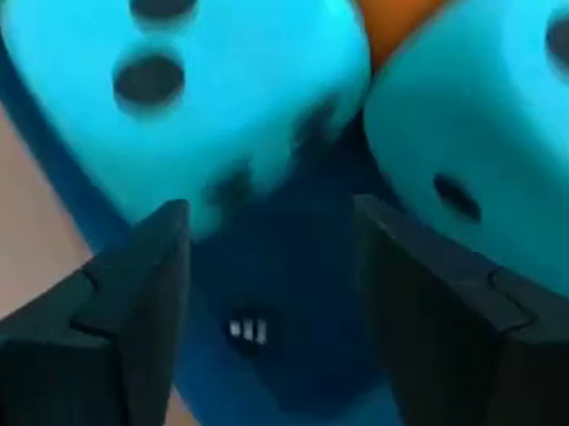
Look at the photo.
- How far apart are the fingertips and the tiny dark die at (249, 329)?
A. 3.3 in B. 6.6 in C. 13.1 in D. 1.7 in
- A.
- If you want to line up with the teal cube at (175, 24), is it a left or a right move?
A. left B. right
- A.
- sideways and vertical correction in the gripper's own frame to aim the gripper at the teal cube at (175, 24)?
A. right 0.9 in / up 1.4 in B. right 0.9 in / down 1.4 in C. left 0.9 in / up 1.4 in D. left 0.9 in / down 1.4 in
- C.
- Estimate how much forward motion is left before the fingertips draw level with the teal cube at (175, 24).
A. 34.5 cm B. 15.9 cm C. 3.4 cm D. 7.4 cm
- C.
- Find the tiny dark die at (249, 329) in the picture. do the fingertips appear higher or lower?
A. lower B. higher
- B.
